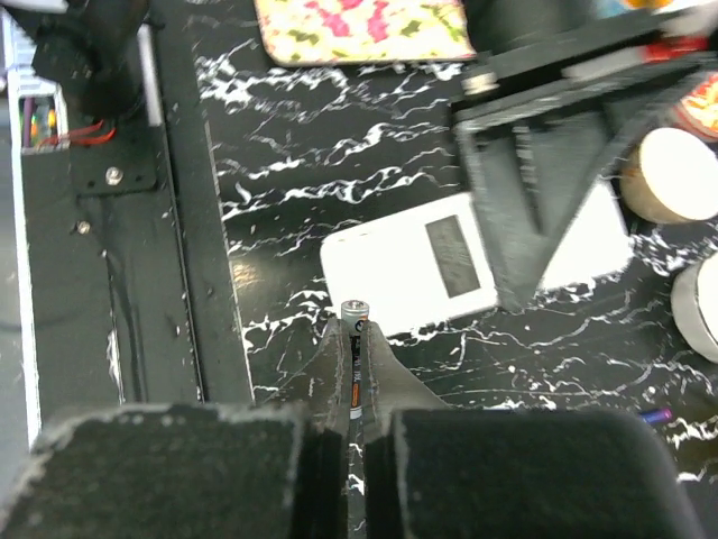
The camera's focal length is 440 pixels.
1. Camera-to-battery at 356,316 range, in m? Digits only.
0.142
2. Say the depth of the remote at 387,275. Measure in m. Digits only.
0.205
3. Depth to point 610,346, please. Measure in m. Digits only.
0.486
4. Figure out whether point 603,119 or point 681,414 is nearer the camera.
point 603,119
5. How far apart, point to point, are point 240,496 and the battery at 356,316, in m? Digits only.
0.106
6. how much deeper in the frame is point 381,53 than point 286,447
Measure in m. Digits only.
0.472
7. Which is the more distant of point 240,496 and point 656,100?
point 656,100
